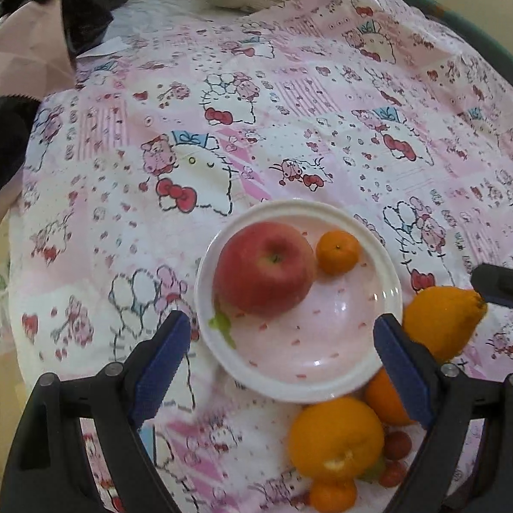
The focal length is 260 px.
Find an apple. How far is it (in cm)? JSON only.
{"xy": [266, 270], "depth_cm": 19.6}
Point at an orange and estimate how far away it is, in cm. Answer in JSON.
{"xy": [337, 436], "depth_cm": 15.5}
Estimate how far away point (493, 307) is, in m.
0.274
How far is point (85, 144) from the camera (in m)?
0.273
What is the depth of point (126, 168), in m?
0.276
